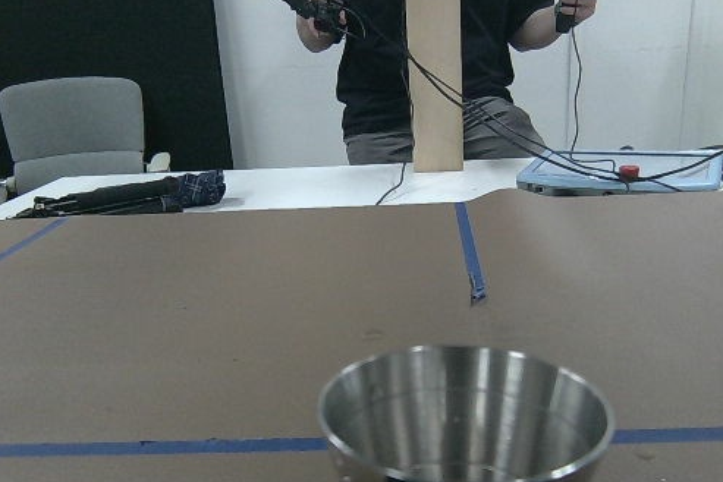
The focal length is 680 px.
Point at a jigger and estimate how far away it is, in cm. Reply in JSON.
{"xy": [467, 447], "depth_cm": 19.8}
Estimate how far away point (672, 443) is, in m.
0.298
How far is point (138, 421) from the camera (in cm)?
33.6
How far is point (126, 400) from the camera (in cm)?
35.5
